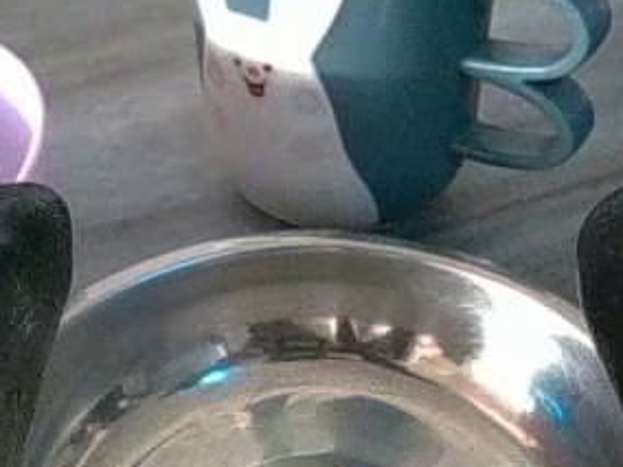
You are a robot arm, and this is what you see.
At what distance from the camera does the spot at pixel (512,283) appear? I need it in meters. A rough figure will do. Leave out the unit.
0.19
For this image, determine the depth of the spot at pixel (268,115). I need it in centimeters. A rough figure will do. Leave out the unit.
22
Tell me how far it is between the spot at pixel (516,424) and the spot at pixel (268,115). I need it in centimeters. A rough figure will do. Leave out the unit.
9
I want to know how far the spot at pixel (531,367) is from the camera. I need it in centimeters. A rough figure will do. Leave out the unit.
19
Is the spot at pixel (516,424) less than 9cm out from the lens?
no
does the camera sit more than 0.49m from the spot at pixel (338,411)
no
